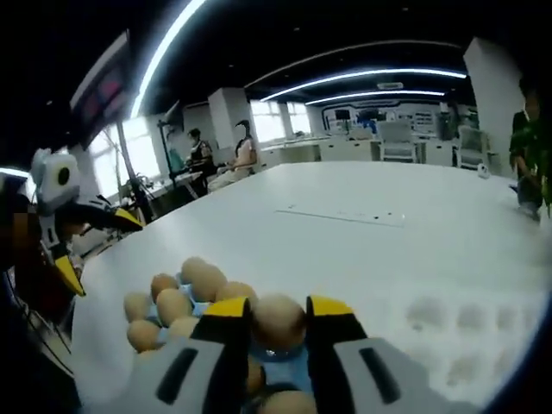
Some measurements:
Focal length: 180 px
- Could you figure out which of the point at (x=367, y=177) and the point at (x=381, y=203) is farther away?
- The point at (x=367, y=177).
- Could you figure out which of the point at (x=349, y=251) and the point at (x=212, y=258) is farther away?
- The point at (x=212, y=258).
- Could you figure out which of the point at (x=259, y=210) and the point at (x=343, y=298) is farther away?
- The point at (x=259, y=210).
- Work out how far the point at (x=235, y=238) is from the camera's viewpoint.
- 34.9 cm.
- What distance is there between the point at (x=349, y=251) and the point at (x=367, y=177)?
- 40.9 cm.
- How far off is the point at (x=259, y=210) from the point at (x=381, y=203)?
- 30.1 cm.
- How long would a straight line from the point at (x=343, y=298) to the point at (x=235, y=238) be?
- 24.0 cm.
